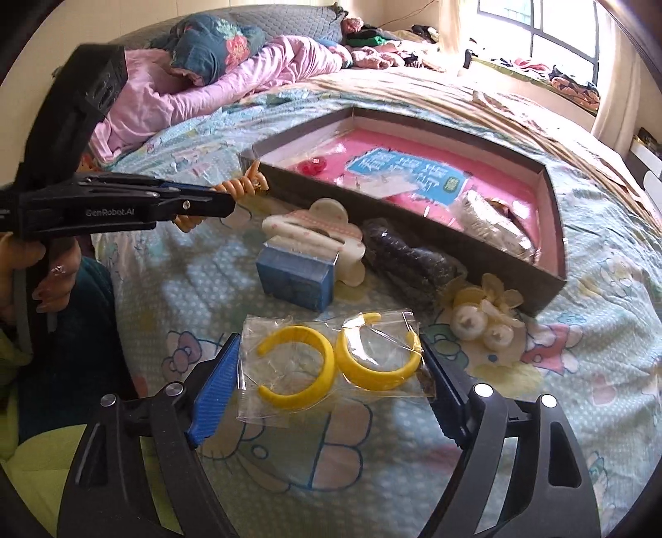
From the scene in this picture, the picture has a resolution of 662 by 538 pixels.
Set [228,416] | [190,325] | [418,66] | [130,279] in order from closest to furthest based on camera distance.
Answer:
[228,416] → [190,325] → [130,279] → [418,66]

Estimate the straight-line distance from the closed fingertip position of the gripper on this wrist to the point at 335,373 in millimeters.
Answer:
35

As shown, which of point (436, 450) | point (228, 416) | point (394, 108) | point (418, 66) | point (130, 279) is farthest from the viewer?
point (418, 66)

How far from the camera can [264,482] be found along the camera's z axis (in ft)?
0.293

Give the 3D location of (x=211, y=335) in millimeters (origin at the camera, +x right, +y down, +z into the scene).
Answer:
(-71, 38, 140)

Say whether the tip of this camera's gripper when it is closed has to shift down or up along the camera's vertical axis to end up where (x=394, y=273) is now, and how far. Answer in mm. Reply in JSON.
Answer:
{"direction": "up", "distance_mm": 36}

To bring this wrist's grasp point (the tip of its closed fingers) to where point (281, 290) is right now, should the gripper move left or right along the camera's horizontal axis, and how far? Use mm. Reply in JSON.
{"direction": "left", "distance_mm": 28}

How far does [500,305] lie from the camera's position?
0.124 metres

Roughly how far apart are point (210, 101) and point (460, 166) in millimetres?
669

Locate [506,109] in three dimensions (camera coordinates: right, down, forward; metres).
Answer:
(0.556, -0.510, 0.520)

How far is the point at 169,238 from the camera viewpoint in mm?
203

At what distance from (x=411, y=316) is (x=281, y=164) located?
24.5 centimetres

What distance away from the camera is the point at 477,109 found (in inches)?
20.61

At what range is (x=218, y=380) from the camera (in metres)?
0.081

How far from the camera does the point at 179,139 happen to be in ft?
1.380

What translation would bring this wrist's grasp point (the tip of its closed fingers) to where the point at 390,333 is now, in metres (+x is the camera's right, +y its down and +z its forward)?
(0.026, -0.010, -0.024)

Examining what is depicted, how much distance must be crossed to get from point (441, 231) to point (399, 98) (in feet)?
1.991

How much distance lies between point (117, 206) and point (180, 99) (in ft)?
2.082

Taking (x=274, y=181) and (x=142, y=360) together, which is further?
(x=274, y=181)

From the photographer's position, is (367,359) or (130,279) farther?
(130,279)

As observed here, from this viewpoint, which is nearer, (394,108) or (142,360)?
(142,360)

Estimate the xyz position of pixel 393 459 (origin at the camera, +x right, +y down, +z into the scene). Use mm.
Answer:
(30, 86, 90)

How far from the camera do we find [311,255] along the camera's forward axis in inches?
5.50

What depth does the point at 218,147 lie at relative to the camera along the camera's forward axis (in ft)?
1.129

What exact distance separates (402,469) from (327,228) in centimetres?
14.7

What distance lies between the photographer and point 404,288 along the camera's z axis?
14.9 cm

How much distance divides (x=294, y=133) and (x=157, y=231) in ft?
0.652
